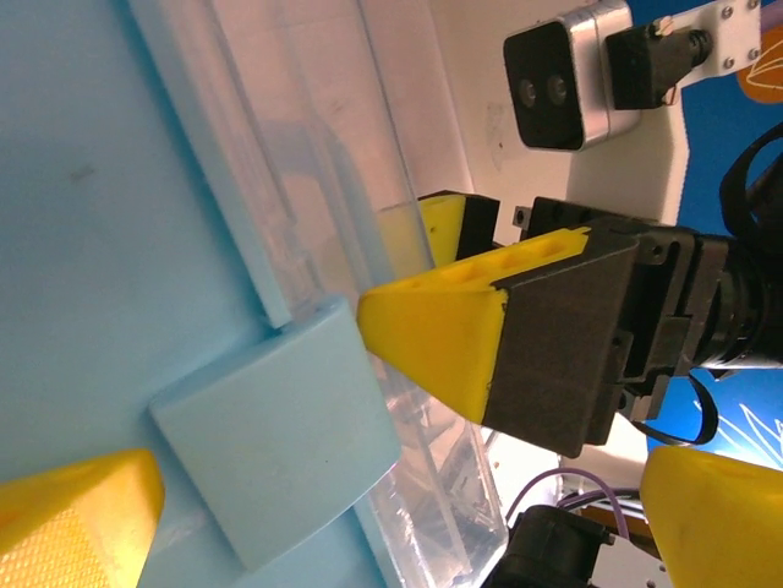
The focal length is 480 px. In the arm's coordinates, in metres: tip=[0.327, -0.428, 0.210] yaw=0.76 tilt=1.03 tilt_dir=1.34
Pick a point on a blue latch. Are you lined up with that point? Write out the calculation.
Blue latch: at (275, 435)
Spot straight below the gripper: (288, 446)
Gap right in the image ~ -0.002 m
Gap up in the image ~ 0.002 m
Image right, in the arm's axes = (cos(yaw), sin(yaw)) = (cos(0.76), sin(0.76)) = (0.725, 0.689)
Image up, in the arm's axes = (-sin(yaw), cos(yaw)) = (-0.689, 0.725)
Move = gap right * image right + gap up * image up = -0.002 * (0.725, 0.689) + 0.002 * (-0.689, 0.725) = (-0.003, 0.000) m
Target = tip + move = (0.327, -0.428) + (-0.003, 0.000) = (0.324, -0.428) m
Length of the move = sqrt((-0.003)**2 + 0.000**2) = 0.003 m
Lined up (within 0.02 m)? 0.003 < 0.02, so yes
